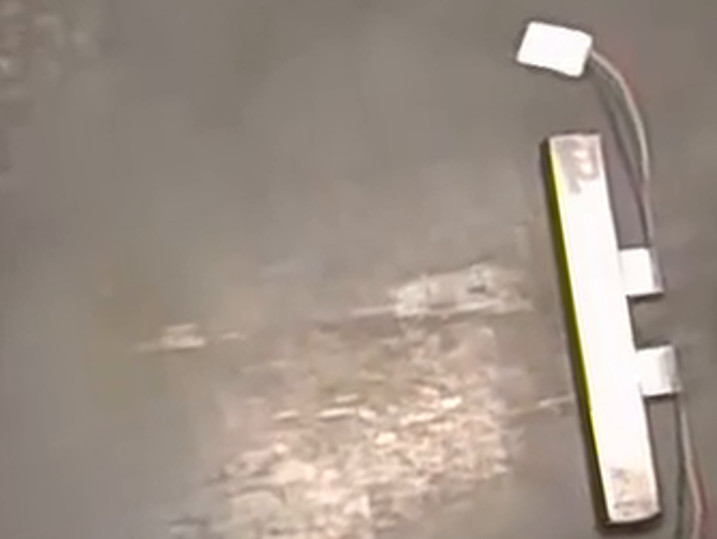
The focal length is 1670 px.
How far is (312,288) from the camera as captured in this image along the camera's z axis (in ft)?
1.421

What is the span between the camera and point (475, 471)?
419 mm

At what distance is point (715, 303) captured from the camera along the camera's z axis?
16.54 inches

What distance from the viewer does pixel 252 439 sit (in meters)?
0.426

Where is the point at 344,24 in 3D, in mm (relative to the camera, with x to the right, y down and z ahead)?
(-4, -65, 444)

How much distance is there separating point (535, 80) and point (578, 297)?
60 millimetres

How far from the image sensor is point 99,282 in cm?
43.7

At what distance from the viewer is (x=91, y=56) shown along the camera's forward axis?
45.0 cm

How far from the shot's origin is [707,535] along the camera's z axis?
0.409 metres

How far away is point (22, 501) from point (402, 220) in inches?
4.64

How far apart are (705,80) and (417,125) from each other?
0.252 ft

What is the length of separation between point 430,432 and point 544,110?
0.292ft

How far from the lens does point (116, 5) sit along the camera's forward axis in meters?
0.452

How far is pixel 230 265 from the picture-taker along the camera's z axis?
43.6 centimetres

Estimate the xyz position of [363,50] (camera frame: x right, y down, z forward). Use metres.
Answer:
(0.001, -0.058, 0.442)

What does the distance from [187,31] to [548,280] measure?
0.117 meters

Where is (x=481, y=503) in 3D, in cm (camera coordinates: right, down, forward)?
(3.1, 5.8, 41.7)

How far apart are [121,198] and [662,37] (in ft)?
0.488
